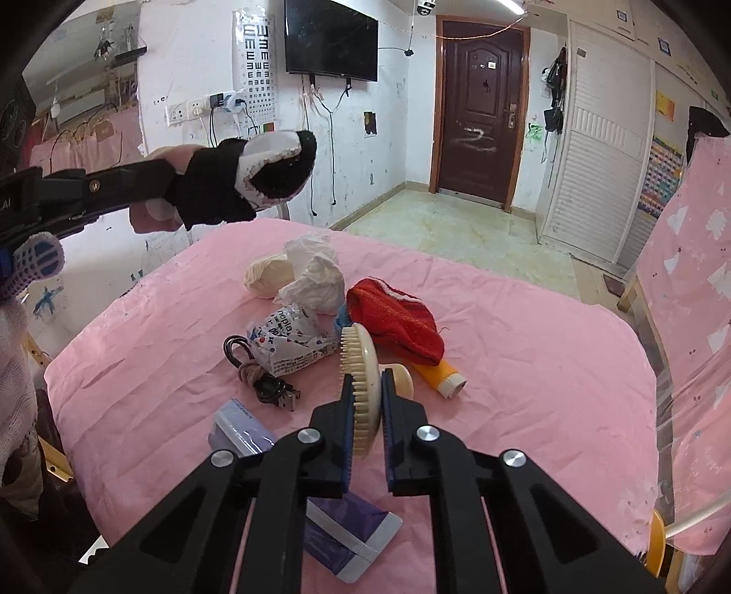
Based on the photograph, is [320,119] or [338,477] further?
[320,119]

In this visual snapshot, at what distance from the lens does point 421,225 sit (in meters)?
2.159

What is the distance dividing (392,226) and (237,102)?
150.2 cm

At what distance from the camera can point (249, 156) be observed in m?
0.098

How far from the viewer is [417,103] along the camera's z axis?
2.219m

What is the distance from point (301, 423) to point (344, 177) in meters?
1.960

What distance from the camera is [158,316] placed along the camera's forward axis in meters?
0.227

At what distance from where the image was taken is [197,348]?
0.655ft

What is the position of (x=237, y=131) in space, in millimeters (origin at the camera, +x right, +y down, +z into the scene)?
(-568, -790, 948)

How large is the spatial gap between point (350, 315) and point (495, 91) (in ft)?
9.669

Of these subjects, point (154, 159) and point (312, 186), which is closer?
point (154, 159)

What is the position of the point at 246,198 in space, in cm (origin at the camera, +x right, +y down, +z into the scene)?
(-5.1, -4.9, 10.5)

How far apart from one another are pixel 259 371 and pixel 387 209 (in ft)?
8.014

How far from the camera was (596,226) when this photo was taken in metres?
1.638

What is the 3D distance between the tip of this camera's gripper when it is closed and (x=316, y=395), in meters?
0.061

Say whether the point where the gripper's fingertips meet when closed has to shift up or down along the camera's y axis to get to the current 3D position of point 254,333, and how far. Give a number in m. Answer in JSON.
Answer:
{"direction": "up", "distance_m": 0.022}

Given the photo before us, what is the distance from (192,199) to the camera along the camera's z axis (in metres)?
0.102

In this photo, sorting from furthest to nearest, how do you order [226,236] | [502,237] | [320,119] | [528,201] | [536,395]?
[528,201] → [502,237] → [320,119] → [226,236] → [536,395]

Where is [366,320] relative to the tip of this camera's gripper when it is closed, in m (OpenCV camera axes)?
(-0.001, -0.031, 0.043)

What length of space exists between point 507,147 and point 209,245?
9.328 ft

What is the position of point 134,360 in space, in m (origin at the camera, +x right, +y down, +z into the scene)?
(-0.206, 0.043, 0.182)

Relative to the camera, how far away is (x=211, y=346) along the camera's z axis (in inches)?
7.95

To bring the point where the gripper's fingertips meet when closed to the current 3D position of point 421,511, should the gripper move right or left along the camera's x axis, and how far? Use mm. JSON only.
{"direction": "right", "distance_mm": 28}

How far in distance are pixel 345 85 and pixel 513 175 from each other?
180.4 centimetres

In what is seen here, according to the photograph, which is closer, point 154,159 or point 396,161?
point 154,159

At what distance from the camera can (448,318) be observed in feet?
0.760

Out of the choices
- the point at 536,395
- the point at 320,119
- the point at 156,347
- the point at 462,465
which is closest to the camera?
the point at 462,465
